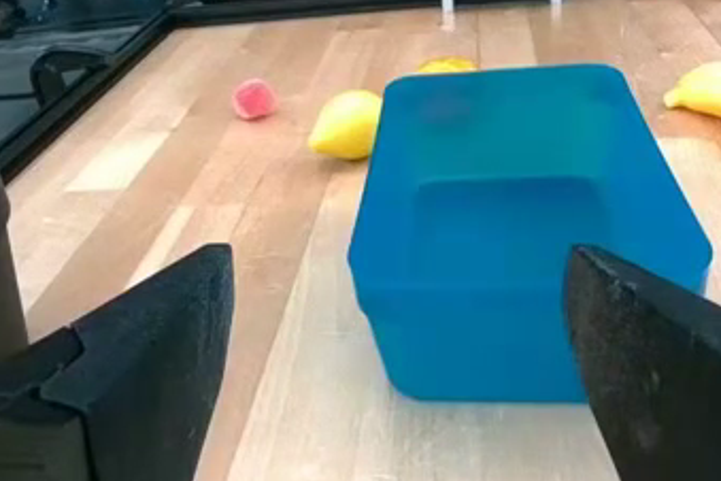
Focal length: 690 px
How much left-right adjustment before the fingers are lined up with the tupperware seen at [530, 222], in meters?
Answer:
0.091 meters to the right
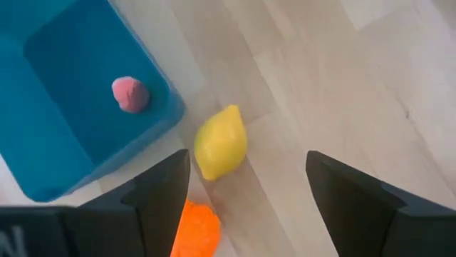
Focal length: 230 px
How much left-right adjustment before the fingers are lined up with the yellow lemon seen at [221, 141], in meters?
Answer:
0.015 meters to the left
